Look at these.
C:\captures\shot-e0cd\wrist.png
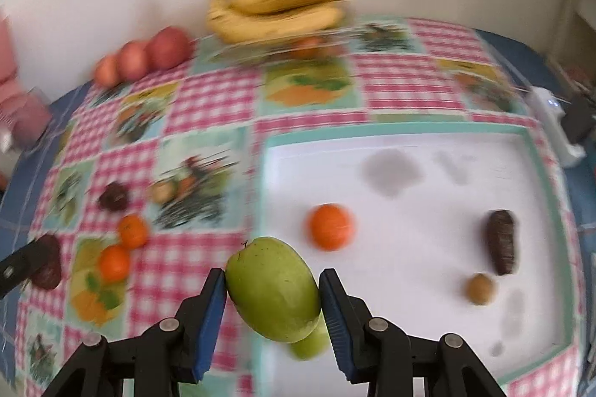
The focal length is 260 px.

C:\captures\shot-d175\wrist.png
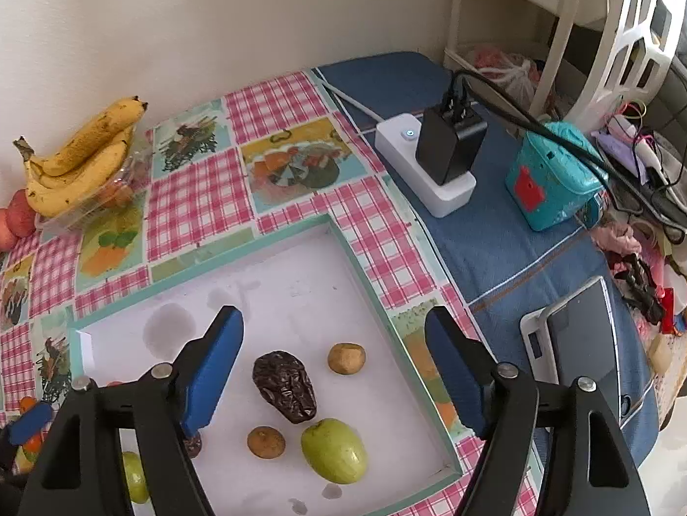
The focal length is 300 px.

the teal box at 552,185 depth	0.211 metres
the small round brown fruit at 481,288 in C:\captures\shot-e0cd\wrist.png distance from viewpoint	0.145 metres
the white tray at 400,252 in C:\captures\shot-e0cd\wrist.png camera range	0.193 metres
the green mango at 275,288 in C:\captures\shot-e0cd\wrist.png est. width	0.038 metres
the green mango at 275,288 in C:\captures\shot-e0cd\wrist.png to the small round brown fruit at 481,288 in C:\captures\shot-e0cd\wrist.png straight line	0.166 metres
